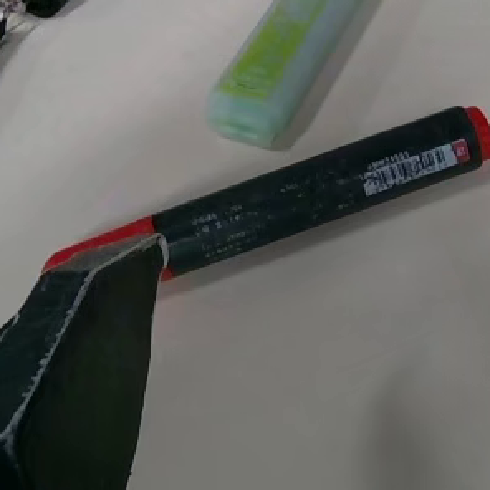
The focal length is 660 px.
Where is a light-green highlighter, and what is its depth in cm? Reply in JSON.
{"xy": [257, 95], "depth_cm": 19.9}
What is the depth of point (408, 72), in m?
0.217
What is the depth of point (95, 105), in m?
0.229
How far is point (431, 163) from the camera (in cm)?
17.8
